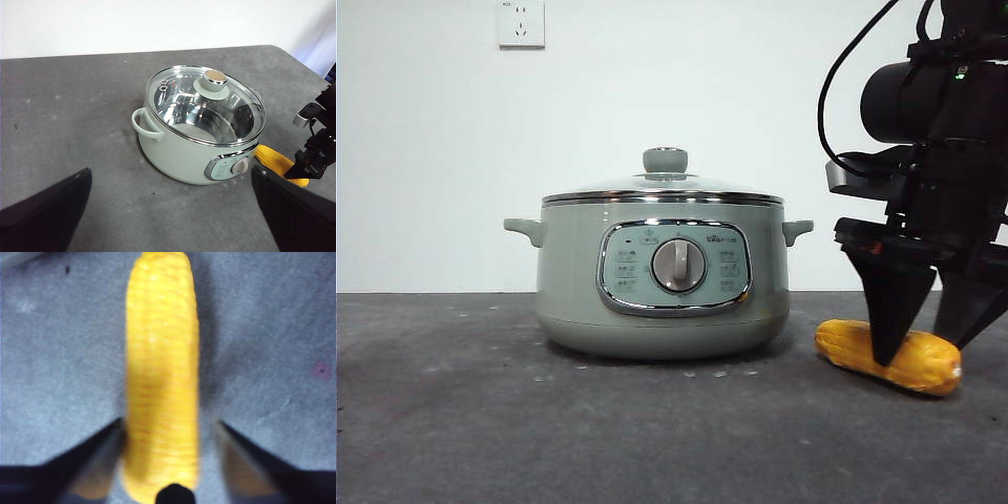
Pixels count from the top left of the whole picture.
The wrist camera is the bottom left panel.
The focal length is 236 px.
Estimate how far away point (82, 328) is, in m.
0.15
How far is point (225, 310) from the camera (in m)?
0.14
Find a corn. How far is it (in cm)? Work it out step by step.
Position in the image: (161, 378)
Edge pixels: (127, 377), (198, 378)
Apparent size = sqrt((198 - 127)^2 + (378 - 377)^2) = 71 px
Actual size ≈ 3.4 cm
Depth = focal length * actual size / apparent size = 236 * 3.4 / 71 = 11.3 cm
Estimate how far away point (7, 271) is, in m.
0.15
